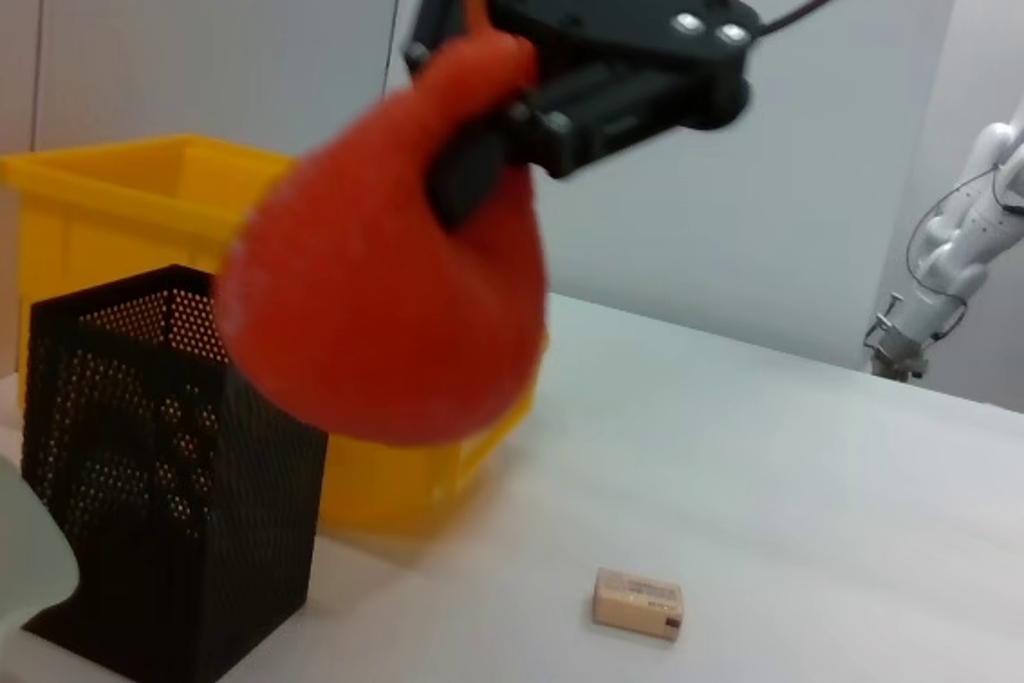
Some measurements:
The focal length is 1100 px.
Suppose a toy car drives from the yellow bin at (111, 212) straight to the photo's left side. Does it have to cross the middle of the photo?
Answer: no
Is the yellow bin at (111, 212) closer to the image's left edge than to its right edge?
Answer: yes
